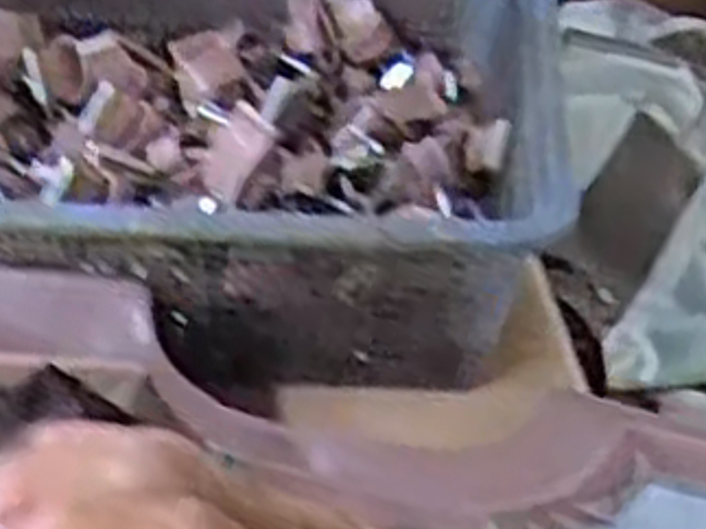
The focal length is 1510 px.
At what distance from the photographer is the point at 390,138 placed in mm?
554

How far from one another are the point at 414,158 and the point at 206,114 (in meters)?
0.077

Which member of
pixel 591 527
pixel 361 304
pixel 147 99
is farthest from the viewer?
pixel 147 99

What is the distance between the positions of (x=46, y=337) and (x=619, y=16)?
0.905 meters

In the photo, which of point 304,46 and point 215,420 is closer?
point 215,420

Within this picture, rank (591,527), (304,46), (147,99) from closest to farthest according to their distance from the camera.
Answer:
(591,527) → (147,99) → (304,46)

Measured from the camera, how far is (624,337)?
1.055 metres

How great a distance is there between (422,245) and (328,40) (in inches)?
7.81

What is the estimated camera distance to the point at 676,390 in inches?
40.88

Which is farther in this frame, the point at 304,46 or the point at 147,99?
the point at 304,46

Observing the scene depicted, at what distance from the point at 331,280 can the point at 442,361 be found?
0.193 ft

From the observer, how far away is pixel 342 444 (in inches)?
18.83

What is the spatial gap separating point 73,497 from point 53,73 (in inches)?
13.77

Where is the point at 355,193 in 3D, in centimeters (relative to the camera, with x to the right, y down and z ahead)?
(0.1, -2.5, 53.4)

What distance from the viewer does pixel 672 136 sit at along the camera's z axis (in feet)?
4.035

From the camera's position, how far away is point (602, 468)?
16.85 inches

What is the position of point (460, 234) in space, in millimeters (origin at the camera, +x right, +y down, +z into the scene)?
(31, -9, 442)

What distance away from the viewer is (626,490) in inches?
16.95

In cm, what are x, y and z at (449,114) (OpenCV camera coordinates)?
(3.7, -5.8, 59.2)

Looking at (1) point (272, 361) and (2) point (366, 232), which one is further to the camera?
(1) point (272, 361)

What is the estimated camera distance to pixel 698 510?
1.403ft

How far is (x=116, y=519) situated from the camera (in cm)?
26.0

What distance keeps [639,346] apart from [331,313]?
602 mm
